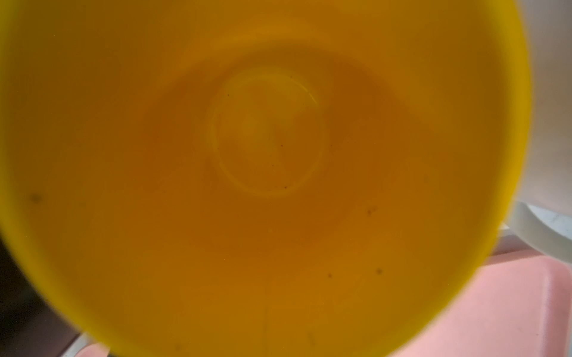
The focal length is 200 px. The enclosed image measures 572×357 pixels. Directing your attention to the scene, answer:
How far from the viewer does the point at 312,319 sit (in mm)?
53

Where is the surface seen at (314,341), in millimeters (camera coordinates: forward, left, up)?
(48, -8, -38)

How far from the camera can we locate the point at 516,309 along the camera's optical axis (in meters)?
0.16

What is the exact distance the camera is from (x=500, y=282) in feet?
0.52

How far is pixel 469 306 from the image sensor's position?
6.37 inches

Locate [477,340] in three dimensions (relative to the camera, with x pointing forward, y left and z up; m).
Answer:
(0.169, -0.167, -0.133)

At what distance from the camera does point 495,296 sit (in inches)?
6.33

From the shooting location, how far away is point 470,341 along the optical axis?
169 mm

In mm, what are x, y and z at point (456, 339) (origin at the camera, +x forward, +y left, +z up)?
(168, -148, -131)

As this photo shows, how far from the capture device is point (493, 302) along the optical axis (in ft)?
0.53

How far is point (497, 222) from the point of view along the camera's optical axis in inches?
1.60

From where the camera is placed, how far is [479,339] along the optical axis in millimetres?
169
